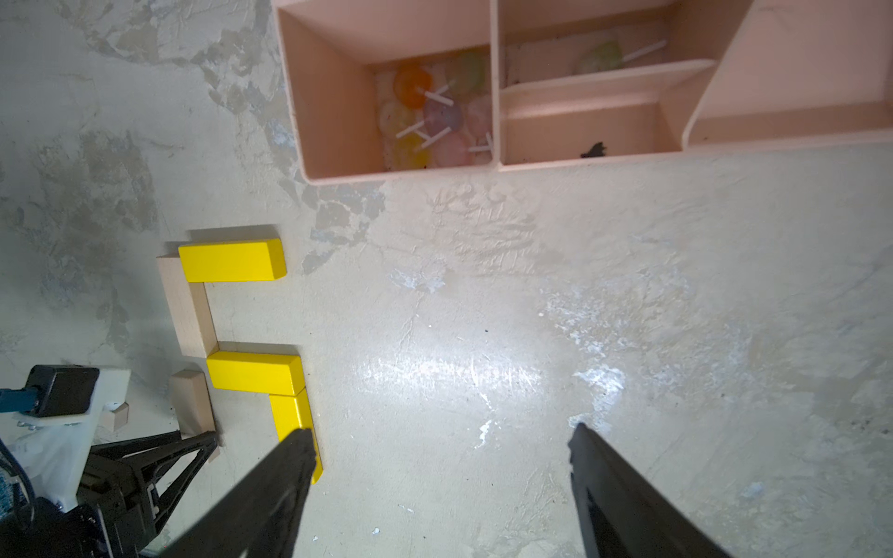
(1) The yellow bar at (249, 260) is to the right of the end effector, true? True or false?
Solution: False
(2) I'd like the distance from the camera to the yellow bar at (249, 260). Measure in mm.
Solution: 253 mm
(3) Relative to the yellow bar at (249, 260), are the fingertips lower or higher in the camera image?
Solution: Lower
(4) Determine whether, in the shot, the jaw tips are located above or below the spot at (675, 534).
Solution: Above
